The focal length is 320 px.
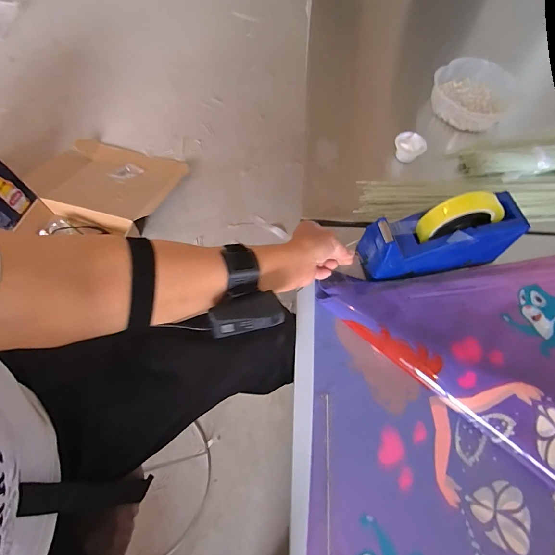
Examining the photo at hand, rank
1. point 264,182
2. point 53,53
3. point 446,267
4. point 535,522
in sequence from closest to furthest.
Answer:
point 535,522, point 446,267, point 264,182, point 53,53

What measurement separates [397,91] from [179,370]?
1919mm

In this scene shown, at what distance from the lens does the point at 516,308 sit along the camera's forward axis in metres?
0.46

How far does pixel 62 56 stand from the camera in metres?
1.38

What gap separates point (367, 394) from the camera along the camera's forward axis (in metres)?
0.42

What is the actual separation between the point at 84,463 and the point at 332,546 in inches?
11.02

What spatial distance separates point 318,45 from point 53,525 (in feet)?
5.38

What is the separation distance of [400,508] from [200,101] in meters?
1.47

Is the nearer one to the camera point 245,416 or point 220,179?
point 245,416

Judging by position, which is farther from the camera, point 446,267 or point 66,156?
point 66,156

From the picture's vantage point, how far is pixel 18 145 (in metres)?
1.18

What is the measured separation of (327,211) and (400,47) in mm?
1833

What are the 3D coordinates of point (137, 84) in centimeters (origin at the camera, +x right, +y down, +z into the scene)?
(-57.4, -79.3, 133.3)

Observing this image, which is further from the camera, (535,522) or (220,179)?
(220,179)

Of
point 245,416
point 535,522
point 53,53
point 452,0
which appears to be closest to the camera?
point 535,522

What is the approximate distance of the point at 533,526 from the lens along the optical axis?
1.193ft

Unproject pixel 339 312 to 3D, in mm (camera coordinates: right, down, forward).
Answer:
(86, 49, 450)

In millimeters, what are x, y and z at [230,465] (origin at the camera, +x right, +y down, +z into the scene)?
(-114, 456, 788)

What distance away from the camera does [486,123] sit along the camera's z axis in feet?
1.98

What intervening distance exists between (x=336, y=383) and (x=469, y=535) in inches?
8.29

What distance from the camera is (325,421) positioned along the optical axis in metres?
0.41

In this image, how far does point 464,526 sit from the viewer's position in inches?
14.36

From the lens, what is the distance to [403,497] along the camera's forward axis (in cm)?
37.4
